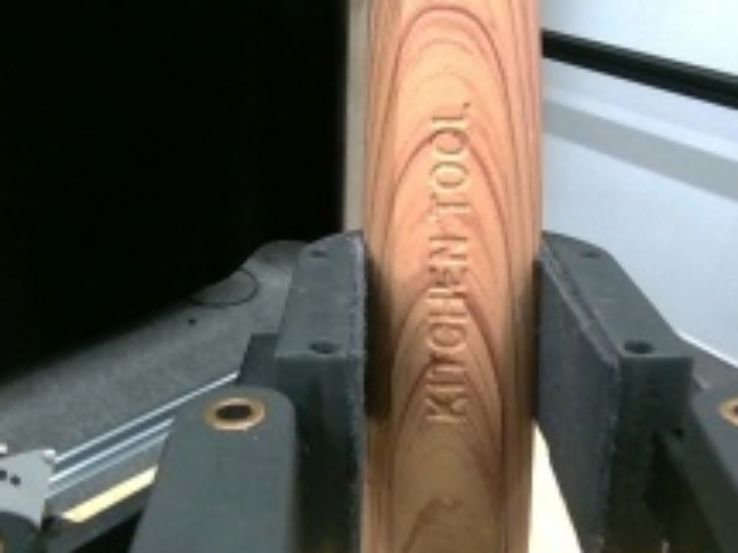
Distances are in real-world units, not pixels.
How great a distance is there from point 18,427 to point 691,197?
1.398 m

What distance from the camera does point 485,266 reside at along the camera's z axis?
0.307ft

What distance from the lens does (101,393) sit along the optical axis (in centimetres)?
157.2

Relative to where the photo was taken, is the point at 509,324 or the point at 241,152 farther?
the point at 241,152

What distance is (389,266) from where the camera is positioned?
0.314 feet

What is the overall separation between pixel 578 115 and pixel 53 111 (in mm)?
1048

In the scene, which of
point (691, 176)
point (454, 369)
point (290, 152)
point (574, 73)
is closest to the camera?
point (454, 369)

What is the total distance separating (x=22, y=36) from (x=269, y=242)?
2.488 feet

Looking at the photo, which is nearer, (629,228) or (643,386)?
(643,386)

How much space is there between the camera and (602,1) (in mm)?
1454

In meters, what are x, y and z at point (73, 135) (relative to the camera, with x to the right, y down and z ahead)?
(-0.525, -0.251, 1.327)

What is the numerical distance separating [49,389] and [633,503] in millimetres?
1662

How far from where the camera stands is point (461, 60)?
90 mm

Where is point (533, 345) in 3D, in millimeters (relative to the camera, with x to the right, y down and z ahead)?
(21, 9, 97)

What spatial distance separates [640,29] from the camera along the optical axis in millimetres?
1416

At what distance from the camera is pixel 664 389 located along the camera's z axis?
73 mm

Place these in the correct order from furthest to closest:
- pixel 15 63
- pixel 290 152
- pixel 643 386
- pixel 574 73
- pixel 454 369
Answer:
pixel 290 152 > pixel 574 73 > pixel 15 63 > pixel 454 369 > pixel 643 386

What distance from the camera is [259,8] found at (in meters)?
1.473

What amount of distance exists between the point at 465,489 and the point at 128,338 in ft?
5.686

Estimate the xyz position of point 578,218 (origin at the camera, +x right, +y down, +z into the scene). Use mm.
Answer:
(478, -134, 1691)

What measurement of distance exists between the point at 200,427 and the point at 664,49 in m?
1.515

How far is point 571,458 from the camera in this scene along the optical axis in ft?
0.284

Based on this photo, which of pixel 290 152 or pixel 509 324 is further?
pixel 290 152
